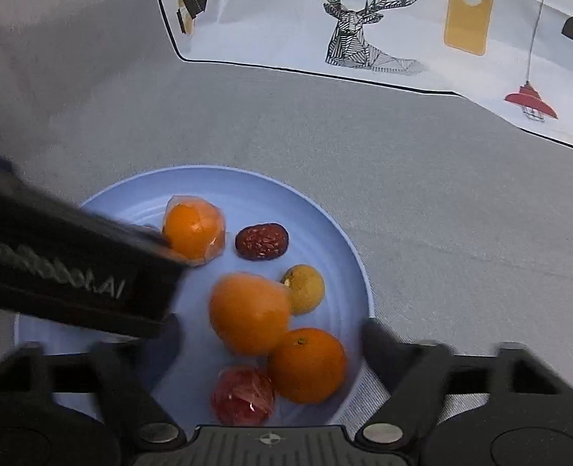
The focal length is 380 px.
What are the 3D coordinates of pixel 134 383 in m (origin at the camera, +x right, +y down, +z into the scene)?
(-0.032, 0.032, 0.072)

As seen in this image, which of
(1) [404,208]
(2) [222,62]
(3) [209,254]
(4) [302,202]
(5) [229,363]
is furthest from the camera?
(2) [222,62]

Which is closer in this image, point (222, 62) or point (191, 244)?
point (191, 244)

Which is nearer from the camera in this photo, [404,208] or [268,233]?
[268,233]

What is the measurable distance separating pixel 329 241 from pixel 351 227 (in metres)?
0.041

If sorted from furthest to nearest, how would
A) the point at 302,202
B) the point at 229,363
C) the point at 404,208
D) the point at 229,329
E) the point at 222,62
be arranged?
the point at 222,62 → the point at 404,208 → the point at 302,202 → the point at 229,363 → the point at 229,329

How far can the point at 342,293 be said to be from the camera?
8.22 inches

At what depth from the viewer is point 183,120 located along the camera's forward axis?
0.325m

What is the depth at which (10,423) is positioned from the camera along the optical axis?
0.159 feet

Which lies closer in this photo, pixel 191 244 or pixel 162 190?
pixel 191 244

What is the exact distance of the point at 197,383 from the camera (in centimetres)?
18.0

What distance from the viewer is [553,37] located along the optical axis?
36.9 centimetres

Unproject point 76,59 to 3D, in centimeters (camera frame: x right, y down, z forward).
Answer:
(-18.2, -15.2, 27.0)

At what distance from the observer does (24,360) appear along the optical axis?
75 mm

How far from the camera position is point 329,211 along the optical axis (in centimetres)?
26.8

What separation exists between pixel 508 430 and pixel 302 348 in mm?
124

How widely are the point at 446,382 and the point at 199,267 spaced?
17.2cm

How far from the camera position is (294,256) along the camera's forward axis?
230 millimetres

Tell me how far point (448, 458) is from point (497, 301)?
0.695ft

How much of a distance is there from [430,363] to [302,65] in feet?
1.298

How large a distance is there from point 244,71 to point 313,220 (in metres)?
0.240

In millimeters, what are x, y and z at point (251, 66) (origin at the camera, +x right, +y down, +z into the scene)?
(-39, -189, 402)

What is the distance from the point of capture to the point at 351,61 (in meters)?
0.415
